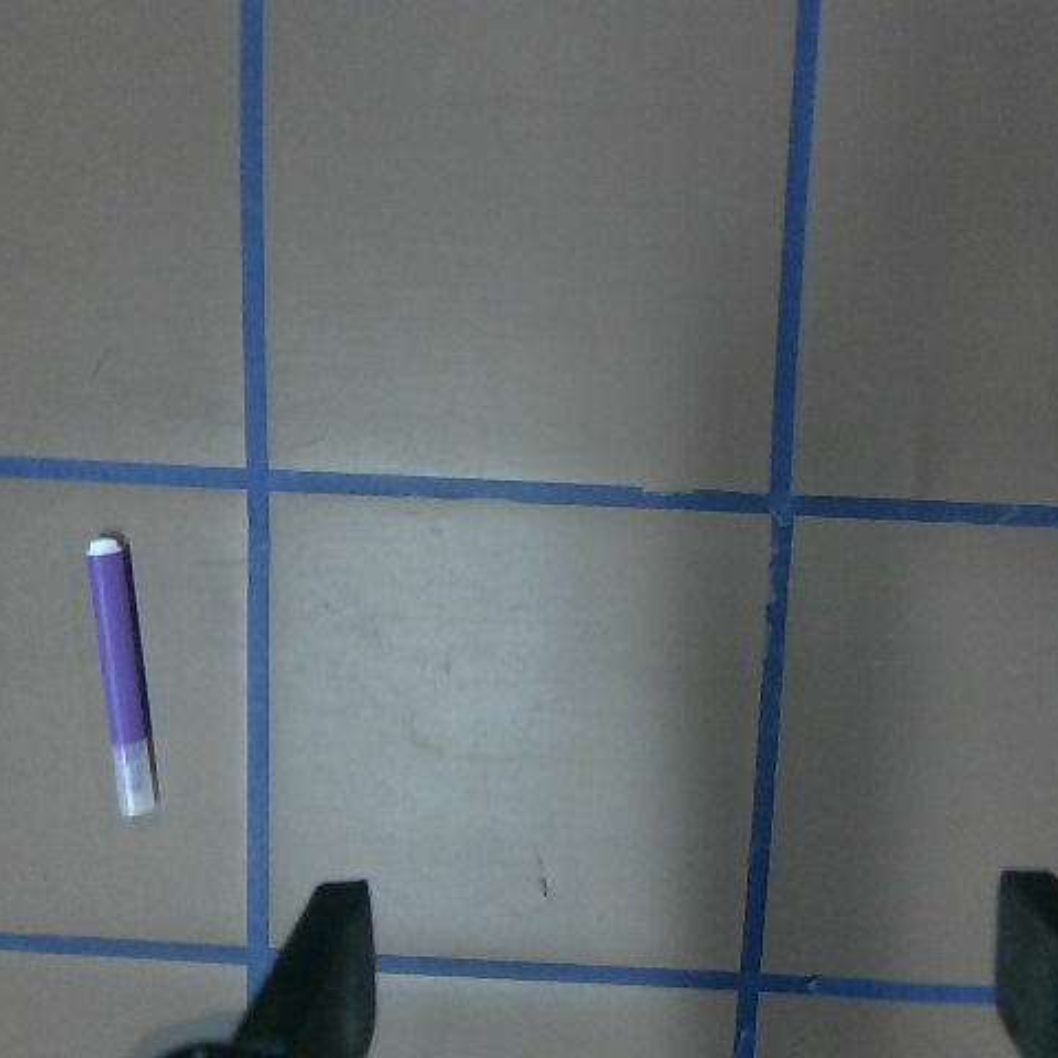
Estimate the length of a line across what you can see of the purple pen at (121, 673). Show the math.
True size ≈ 13.3 cm
Opposite edges: (104, 538), (140, 813)
Apparent size = √((140 − 104)² + (813 − 538)²) = 277 px
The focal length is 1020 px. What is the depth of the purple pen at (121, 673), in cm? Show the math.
Distance = focal length × true size ÷ apparent size = 1020 × 13.3 ÷ 277 = 49.0 cm
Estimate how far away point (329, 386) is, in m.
0.454
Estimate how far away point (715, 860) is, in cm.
48.7
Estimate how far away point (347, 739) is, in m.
0.480
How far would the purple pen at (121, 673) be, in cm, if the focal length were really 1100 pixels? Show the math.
Distance = focal length × true size ÷ apparent size = 1100 × 13.3 ÷ 277 = 52.8 cm
